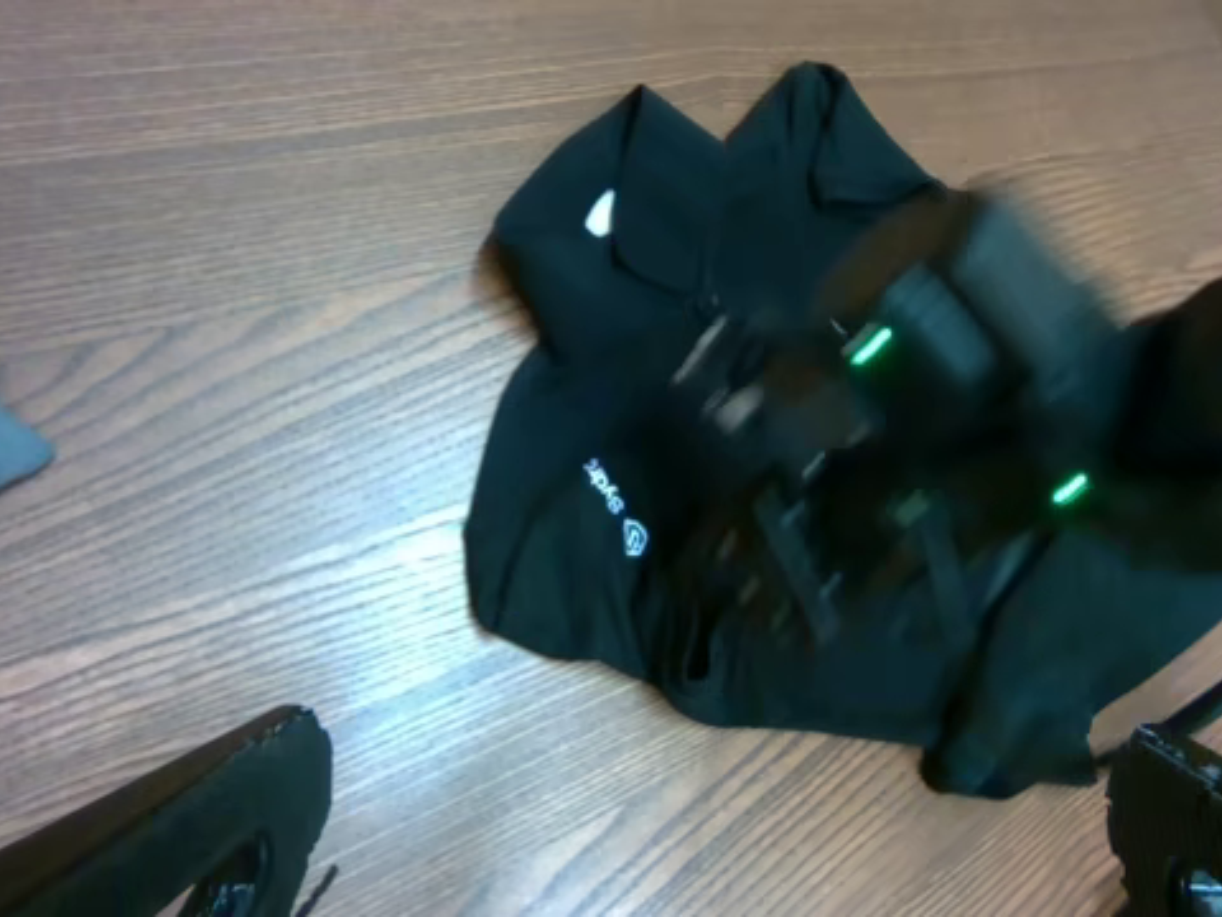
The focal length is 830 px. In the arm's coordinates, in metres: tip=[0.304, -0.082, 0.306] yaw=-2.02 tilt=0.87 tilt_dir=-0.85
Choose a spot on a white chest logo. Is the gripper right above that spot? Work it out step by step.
White chest logo: pixel (635, 536)
Going straight down, the gripper lands at: (424, 743)
Offset right in the picture ≈ 0.090 m
Offset up in the picture ≈ 0.102 m
Picture right, in the arm's axes = (cos(yaw), sin(yaw)) = (cos(-2.02), sin(-2.02)) = (-0.434, -0.901)
Picture up, in the arm's axes = (-sin(yaw), cos(yaw)) = (0.901, -0.434)
Move = offset right × picture right + offset up × picture up = 0.090 × (-0.434, -0.901) + 0.102 × (0.901, -0.434) = (0.053, -0.125) m
New position = tip + move = (0.304, -0.082) + (0.053, -0.125) = (0.357, -0.207) m
Distance to move = √(0.053² + (-0.125)²) = 0.136 m
Lined up (within 0.02 m)? 0.136 ≥ 0.02, so no
